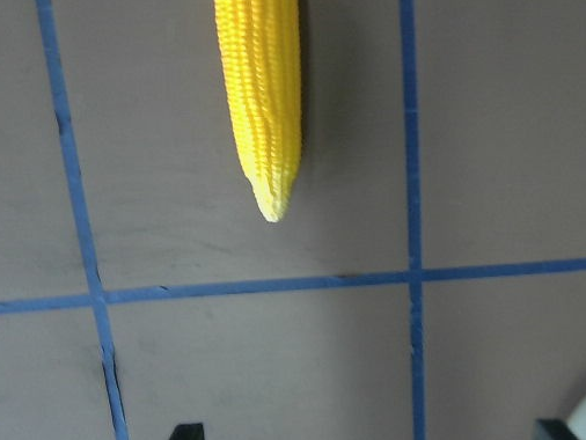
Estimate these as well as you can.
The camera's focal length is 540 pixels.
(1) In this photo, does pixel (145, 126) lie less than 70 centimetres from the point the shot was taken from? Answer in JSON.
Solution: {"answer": true}
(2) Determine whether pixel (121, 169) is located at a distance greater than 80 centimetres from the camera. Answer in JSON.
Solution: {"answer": false}
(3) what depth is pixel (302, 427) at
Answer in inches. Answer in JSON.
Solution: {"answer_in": 17.0}
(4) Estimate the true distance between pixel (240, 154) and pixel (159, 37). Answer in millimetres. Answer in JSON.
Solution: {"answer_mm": 100}
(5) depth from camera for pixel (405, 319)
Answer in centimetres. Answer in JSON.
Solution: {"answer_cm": 40.8}
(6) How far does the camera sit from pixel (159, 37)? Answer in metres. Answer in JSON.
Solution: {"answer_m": 0.369}
